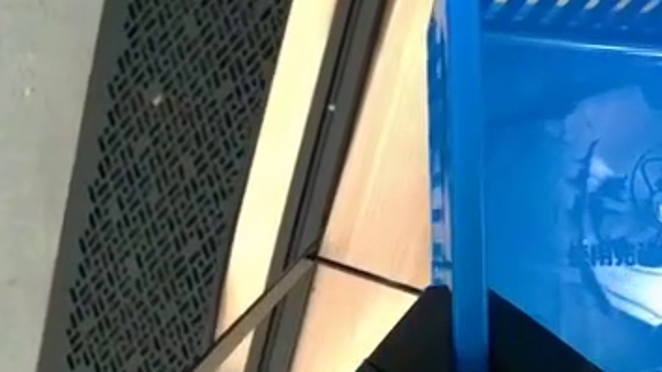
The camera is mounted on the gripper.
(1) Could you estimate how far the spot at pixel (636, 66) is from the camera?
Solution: The z-distance from the camera to the spot at pixel (636, 66) is 19.8 centimeters.
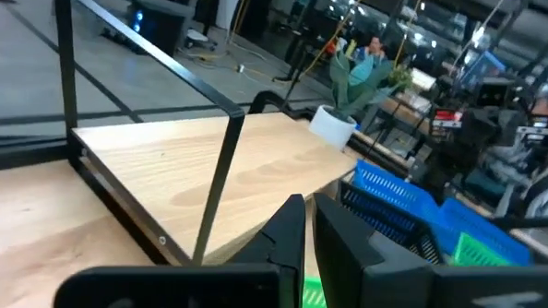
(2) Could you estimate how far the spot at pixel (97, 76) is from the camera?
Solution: The z-distance from the camera to the spot at pixel (97, 76) is 223.1 centimeters.
